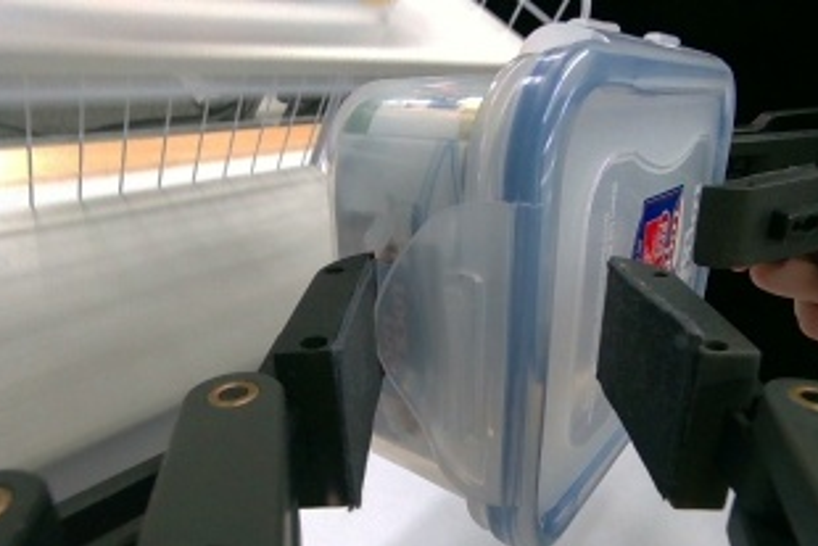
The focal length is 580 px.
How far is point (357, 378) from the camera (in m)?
0.092
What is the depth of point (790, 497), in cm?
6.3
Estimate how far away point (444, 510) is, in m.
0.338
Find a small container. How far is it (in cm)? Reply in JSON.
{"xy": [518, 175], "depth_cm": 9.6}
